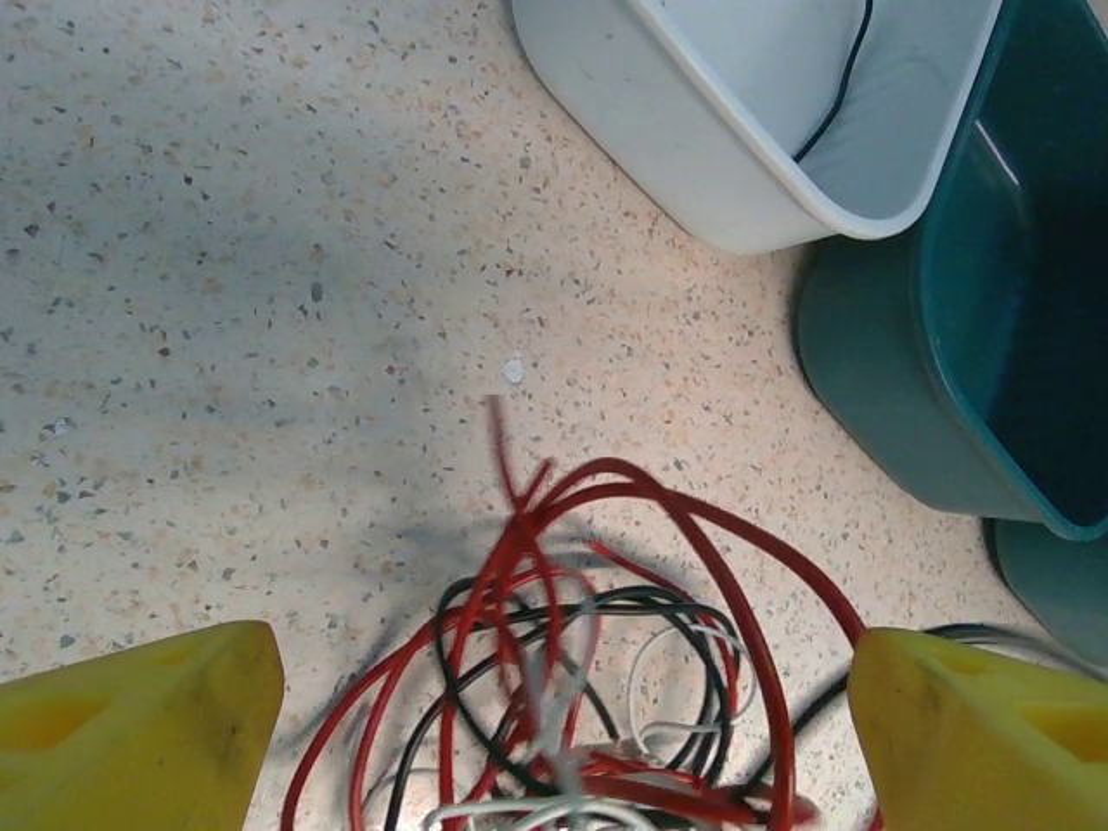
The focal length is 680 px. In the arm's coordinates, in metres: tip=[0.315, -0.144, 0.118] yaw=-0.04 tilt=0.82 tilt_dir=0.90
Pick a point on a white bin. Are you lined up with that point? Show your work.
White bin: at (702, 94)
Where the gripper would land if lowered vertically: (353, 591)
Error right in the image ≈ 0.072 m
Error up in the image ≈ 0.137 m
Image right, in the arm's axes = (cos(yaw), sin(yaw)) = (cos(-0.04), sin(-0.04)) = (0.999, -0.040)
Image up, in the arm's axes = (-sin(yaw), cos(yaw)) = (0.040, 0.999)
Move = error right × image right + error up × image up = 0.072 × (0.999, -0.040) + 0.137 × (0.040, 0.999) = (0.077, 0.134) m
New position = tip + move = (0.315, -0.144) + (0.077, 0.134) = (0.392, -0.010) m
Length of the move = √(0.077² + 0.134²) = 0.155 m
Lined up (within 0.02 m)? 0.155 ≥ 0.02, so no
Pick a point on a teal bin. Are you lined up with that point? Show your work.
Teal bin: at (1060, 579)
Where the gripper would land if lowered vertically: (353, 591)
Error right in the image ≈ 0.317 m
Error up in the image ≈ -0.006 m
Image right, in the arm's axes = (cos(yaw), sin(yaw)) = (cos(-0.04), sin(-0.04)) = (0.999, -0.040)
Image up, in the arm's axes = (-sin(yaw), cos(yaw)) = (0.040, 0.999)
Move = error right × image right + error up × image up = 0.317 × (0.999, -0.040) + (-0.006) × (0.040, 0.999) = (0.316, -0.019) m
New position = tip + move = (0.315, -0.144) + (0.316, -0.019) = (0.631, -0.163) m
Length of the move = √(0.316² + (-0.019)²) = 0.317 m
Lined up (within 0.02 m)? 0.317 ≥ 0.02, so no
